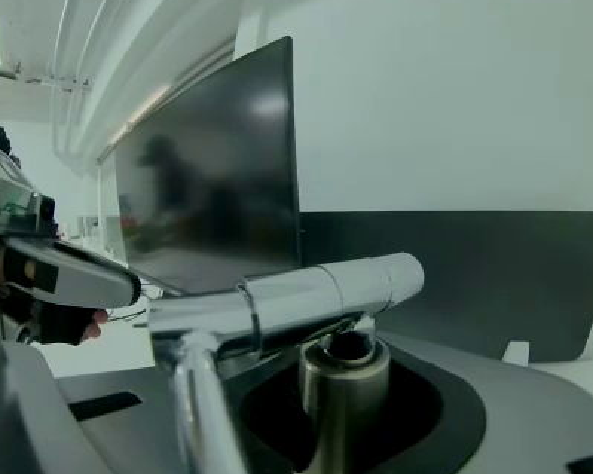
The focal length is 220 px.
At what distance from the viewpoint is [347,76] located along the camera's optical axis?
359 millimetres

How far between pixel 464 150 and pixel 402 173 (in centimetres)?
10.8

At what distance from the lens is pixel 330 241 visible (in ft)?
1.211

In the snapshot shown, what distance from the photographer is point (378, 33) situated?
305 mm

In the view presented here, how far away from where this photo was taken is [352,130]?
37.2cm

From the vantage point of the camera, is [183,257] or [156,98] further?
[156,98]

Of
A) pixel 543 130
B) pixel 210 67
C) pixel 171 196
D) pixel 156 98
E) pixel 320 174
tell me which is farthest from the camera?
pixel 156 98

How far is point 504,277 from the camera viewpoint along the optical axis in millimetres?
223

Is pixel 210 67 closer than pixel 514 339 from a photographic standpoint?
No

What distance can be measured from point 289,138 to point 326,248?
20.4 centimetres

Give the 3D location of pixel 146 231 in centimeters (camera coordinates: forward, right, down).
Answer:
(45.5, -32.1, -0.7)

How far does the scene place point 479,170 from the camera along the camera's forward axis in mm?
257

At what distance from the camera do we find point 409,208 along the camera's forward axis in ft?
1.097

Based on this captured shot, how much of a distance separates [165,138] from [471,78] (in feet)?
1.702

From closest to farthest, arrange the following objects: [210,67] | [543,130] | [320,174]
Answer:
[543,130], [320,174], [210,67]

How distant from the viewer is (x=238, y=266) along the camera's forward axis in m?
0.312

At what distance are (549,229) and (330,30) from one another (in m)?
0.544

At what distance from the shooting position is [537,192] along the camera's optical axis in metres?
0.206

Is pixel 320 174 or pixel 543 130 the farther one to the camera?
pixel 320 174

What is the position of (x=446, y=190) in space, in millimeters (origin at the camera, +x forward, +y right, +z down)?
(293, 231, -70)

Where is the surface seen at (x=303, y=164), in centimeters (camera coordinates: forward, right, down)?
(44.8, 1.2, -14.9)

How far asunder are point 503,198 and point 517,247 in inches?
3.27

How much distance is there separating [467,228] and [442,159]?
4.76 inches
